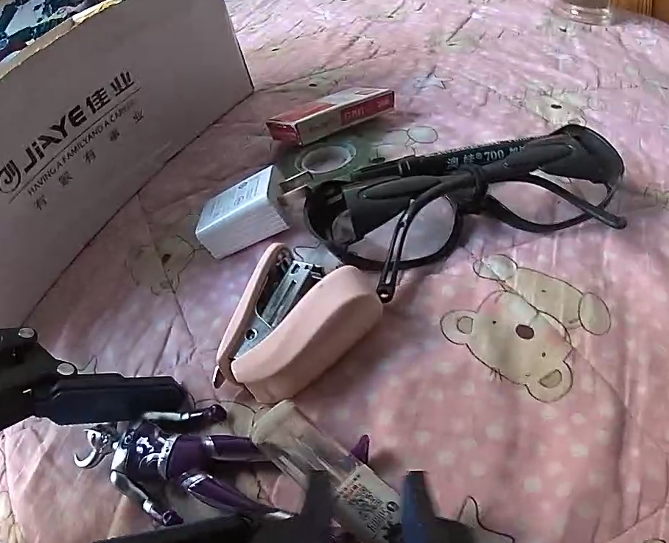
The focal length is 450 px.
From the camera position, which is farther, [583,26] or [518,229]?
[583,26]

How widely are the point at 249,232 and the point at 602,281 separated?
156 mm

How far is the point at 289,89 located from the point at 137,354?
0.785 feet

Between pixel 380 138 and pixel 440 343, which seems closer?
pixel 440 343

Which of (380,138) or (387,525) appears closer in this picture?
(387,525)

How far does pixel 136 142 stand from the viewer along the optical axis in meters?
0.273

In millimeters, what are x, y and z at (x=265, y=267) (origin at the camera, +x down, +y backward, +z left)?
(-2, -174, 26)

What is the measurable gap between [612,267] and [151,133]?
0.916ft

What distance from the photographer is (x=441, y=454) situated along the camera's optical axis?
0.435 feet

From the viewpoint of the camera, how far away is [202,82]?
0.993 ft

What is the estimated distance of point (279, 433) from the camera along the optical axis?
135mm

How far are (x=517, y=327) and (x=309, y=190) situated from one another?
10.8 centimetres

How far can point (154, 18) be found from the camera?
247 millimetres

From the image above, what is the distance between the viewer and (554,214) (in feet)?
0.632

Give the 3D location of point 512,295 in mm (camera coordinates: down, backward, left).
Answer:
(8, -167, -69)

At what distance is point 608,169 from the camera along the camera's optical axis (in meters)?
0.174

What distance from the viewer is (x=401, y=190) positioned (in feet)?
0.624
